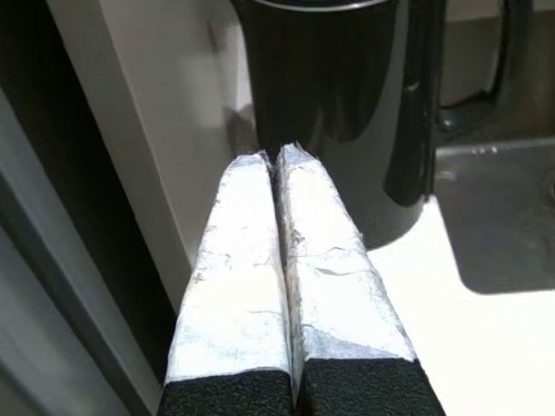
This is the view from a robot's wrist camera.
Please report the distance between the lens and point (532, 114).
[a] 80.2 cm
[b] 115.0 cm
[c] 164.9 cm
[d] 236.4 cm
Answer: [a]
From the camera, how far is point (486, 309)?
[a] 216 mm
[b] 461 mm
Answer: [b]
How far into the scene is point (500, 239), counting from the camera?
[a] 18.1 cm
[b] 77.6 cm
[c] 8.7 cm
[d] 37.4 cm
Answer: [b]
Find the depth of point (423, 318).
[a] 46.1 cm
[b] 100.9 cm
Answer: [a]
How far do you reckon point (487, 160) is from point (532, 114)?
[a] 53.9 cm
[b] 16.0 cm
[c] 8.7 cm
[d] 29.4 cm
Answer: [c]
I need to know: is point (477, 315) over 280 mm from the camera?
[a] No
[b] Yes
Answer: [b]
